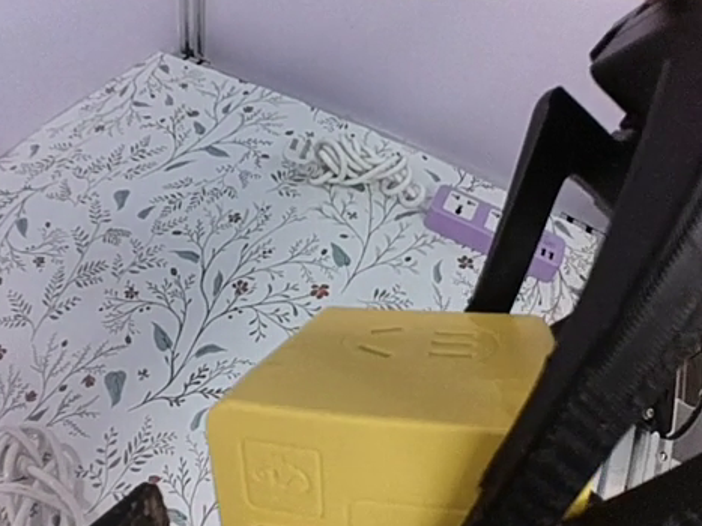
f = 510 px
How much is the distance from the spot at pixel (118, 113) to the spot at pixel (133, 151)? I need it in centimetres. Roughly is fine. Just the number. 9
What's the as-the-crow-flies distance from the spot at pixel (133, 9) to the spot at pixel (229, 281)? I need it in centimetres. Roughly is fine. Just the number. 46
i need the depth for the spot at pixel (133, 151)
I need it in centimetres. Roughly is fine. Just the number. 58
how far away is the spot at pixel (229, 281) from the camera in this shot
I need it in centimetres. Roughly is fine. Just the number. 48
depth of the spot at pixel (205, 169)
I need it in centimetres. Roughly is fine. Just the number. 57
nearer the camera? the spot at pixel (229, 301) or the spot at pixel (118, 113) spot at pixel (229, 301)
